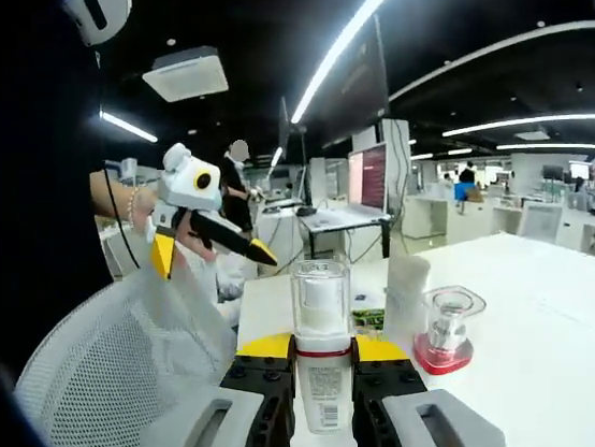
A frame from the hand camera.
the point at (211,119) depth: 419 centimetres
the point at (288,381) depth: 6 centimetres
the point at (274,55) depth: 237 centimetres
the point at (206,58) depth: 184 centimetres
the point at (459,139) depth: 476 centimetres
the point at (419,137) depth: 513 centimetres
